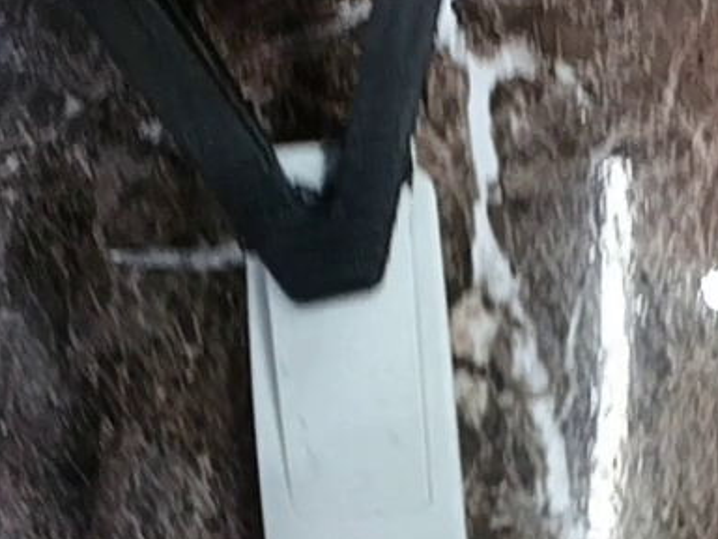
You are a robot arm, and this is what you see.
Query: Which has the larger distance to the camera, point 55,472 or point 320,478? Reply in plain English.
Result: Point 55,472 sits farther back.
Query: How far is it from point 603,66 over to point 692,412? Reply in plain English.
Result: Estimated: 0.085 m.
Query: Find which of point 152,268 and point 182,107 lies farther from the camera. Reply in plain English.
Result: Point 152,268, it's more distant.
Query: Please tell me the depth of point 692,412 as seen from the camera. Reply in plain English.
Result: 0.124 m from the camera.
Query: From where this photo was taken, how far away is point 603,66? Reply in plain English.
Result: Roughly 0.145 m from the viewpoint.
